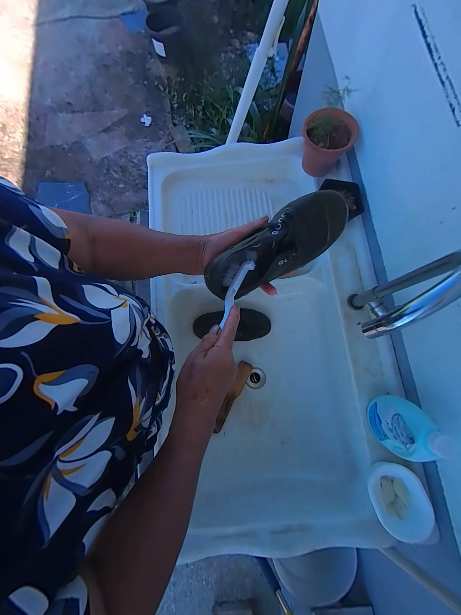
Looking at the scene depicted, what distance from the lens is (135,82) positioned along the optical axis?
178.9 cm

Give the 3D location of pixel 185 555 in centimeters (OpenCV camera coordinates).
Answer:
(-9.0, 49.8, 43.6)

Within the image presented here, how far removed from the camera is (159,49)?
1.72 meters

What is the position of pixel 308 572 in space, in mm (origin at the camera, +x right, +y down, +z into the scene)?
(290, 981, 805)

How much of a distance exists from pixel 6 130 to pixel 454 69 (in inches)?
104.42

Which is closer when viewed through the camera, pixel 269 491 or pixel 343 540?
pixel 343 540

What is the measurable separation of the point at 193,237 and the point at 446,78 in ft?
1.52

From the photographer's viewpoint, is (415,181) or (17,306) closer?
(17,306)

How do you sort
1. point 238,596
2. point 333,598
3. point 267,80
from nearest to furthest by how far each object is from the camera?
point 333,598, point 238,596, point 267,80

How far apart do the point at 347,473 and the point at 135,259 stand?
714 mm

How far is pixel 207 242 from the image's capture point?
0.36 metres

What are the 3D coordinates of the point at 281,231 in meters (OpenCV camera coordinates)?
(0.068, -0.101, 0.290)

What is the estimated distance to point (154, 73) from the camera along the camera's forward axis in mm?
1808

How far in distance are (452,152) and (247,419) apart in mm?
747

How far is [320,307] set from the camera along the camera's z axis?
669 millimetres

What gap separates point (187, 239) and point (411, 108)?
0.50m

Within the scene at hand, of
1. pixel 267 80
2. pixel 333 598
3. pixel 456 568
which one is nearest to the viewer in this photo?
pixel 456 568

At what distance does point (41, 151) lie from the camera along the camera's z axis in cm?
166.9

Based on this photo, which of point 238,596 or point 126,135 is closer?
point 238,596

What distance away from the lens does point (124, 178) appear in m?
1.59

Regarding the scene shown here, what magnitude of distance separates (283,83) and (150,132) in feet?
3.87

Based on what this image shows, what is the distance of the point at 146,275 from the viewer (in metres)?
0.37

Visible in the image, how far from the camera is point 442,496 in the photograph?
16.38 inches
